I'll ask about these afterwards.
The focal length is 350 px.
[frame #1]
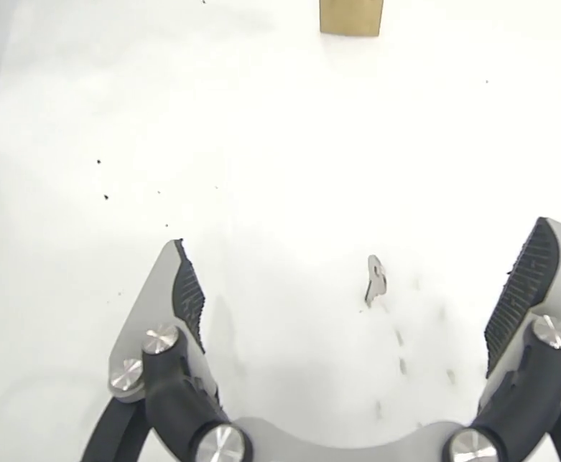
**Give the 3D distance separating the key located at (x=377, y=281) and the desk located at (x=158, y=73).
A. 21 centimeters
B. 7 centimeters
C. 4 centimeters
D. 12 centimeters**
A.

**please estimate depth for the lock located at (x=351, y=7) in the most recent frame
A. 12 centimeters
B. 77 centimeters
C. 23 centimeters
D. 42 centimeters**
C.

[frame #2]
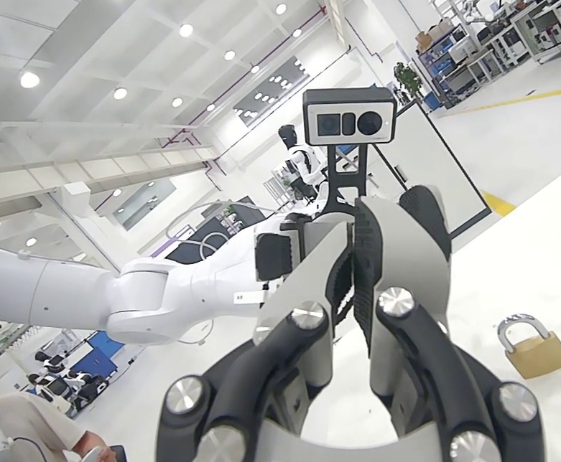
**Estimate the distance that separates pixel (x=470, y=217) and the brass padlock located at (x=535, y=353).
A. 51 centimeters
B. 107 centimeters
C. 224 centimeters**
C.

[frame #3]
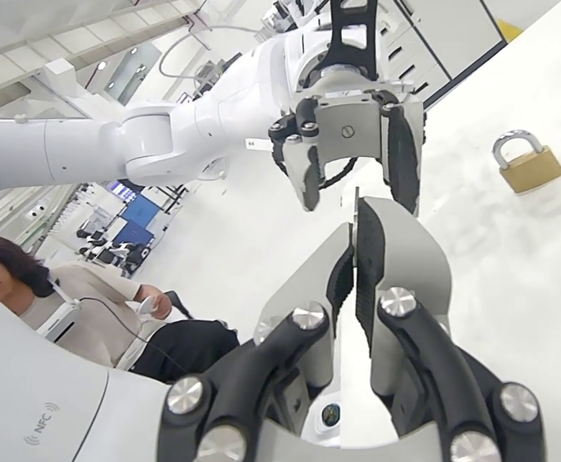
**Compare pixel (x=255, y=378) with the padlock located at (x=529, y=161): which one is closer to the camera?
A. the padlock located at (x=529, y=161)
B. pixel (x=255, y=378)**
B.

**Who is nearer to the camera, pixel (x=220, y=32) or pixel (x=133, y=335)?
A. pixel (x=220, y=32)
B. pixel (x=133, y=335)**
B.

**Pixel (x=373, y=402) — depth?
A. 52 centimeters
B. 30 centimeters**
B.

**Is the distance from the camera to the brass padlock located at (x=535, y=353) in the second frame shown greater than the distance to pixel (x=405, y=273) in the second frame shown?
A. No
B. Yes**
B.

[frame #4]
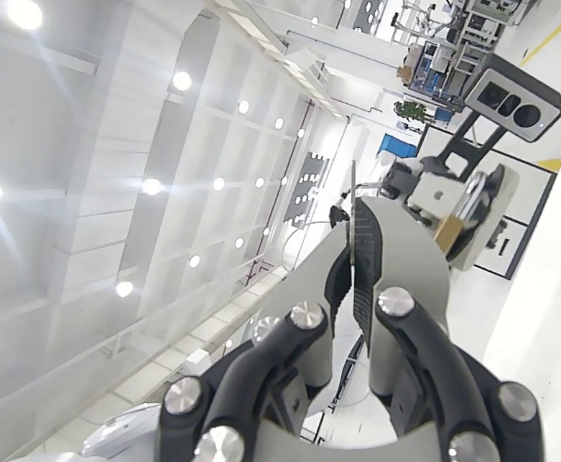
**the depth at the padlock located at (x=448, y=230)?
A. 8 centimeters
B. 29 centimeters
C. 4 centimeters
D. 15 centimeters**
D.

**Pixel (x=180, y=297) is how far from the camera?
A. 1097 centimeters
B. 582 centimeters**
B.

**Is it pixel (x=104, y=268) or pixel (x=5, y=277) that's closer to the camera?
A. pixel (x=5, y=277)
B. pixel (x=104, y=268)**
A.

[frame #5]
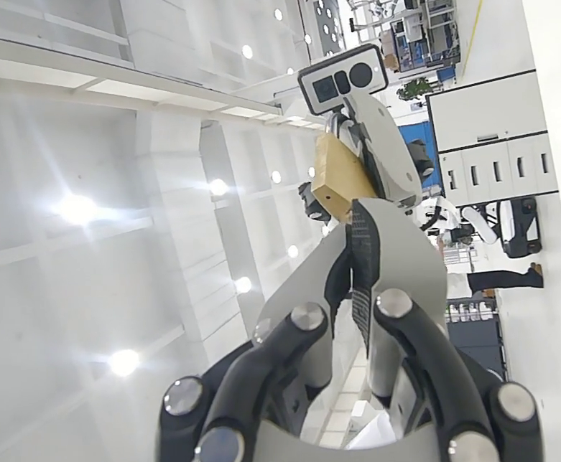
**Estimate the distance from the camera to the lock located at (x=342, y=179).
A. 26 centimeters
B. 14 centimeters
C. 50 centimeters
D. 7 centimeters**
B.

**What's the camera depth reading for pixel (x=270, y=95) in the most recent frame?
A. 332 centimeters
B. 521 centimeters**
B.

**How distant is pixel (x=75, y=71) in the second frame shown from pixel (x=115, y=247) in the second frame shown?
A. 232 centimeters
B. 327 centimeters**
A.

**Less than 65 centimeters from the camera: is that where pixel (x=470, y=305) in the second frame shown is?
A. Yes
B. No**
A.

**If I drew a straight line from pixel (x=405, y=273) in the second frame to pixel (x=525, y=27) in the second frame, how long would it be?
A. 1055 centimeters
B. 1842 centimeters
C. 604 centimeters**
C.

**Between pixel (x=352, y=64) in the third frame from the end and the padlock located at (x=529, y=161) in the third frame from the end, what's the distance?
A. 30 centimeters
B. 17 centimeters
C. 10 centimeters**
B.

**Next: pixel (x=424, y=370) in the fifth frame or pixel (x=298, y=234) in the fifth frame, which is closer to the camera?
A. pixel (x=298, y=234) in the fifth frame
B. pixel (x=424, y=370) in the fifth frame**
B.

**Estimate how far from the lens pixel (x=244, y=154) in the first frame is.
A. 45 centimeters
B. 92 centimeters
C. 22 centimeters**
C.

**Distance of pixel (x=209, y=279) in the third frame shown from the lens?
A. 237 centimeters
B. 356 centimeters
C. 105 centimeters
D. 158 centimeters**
B.

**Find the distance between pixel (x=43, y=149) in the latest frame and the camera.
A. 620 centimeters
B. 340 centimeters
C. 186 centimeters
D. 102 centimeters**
B.

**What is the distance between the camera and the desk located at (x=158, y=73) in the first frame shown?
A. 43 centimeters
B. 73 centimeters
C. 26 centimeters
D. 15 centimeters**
C.

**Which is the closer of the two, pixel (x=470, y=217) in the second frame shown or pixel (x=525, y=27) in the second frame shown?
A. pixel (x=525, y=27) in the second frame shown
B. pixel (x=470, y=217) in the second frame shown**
B.

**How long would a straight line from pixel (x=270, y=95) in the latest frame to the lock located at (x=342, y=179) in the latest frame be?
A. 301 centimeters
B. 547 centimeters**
B.

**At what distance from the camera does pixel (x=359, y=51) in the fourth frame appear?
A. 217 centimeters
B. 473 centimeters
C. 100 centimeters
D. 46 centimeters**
B.

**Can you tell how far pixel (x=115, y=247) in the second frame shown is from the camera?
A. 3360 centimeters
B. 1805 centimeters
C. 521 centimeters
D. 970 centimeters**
C.

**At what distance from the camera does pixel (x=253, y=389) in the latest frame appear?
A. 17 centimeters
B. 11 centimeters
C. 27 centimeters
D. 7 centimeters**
D.

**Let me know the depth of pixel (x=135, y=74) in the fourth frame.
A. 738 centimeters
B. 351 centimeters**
B.

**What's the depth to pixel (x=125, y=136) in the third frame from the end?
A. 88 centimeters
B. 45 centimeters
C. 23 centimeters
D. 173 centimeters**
B.

